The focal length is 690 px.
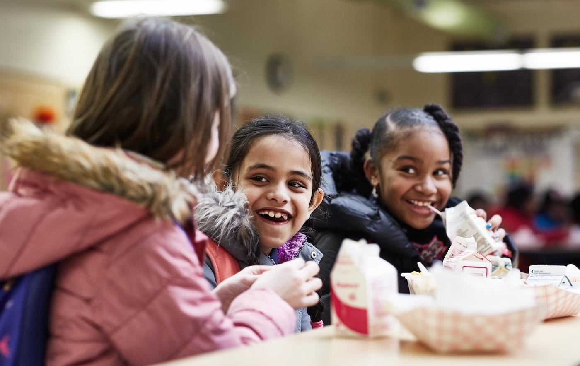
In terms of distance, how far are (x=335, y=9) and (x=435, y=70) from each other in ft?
4.97

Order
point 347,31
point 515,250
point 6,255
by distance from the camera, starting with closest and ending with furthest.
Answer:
1. point 6,255
2. point 515,250
3. point 347,31

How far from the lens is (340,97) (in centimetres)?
907

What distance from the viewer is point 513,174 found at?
994cm

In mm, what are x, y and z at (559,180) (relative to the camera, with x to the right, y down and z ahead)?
(3806, -32, 9680)

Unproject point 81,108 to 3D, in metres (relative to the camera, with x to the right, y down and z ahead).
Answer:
(-0.36, -0.13, 1.19)

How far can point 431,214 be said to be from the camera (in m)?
2.13

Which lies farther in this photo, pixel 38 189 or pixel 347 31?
pixel 347 31

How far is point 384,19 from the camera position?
33.9 ft

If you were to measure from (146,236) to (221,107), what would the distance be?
11.8 inches

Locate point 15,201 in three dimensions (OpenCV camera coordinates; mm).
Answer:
(-421, 29, 1055)

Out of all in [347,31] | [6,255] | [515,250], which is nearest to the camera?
[6,255]

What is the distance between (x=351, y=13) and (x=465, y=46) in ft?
5.93

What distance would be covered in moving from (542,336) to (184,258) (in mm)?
634

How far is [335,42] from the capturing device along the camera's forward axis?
8.91 metres

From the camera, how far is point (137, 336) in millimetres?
1018

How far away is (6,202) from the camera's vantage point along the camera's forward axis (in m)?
1.06

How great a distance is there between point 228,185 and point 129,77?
642 mm

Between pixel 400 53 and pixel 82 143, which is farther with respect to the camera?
pixel 400 53

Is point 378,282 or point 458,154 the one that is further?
point 458,154

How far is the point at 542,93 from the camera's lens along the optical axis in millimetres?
9594

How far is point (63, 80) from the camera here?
537 centimetres

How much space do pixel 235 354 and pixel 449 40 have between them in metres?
9.60
